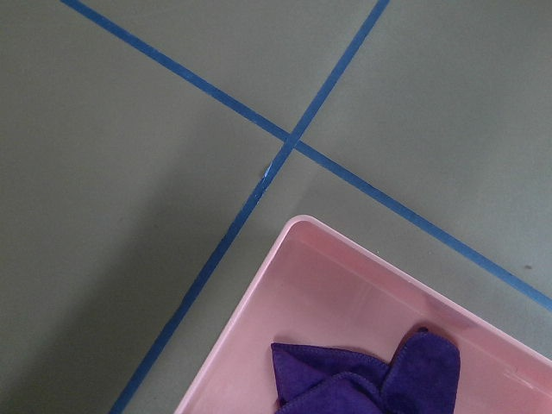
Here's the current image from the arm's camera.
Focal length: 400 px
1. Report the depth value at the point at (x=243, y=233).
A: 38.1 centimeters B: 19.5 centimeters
A
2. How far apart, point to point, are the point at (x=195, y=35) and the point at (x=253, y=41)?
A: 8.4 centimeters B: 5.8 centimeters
B
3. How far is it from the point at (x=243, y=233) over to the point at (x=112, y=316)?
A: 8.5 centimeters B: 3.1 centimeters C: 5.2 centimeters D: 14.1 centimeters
D
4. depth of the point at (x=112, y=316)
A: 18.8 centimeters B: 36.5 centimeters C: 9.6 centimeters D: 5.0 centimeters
B
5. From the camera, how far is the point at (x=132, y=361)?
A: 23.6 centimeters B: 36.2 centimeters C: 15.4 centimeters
B
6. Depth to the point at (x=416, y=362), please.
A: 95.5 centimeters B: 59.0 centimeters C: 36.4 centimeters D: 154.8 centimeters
C
